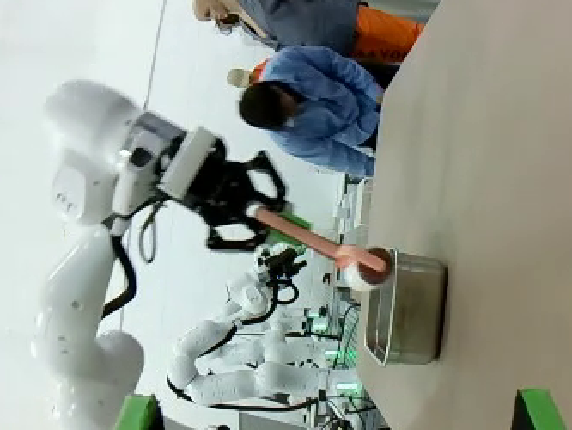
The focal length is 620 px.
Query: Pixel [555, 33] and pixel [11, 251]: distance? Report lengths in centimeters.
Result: Around 466 centimeters.
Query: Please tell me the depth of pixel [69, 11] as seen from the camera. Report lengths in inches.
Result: Around 182 inches.
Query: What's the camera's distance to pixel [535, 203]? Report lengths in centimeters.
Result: Around 41 centimeters.
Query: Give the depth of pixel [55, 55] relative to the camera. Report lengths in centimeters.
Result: Around 459 centimeters.
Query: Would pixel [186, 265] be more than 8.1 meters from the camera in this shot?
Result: No.
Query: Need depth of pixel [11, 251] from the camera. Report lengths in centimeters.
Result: Around 444 centimeters.
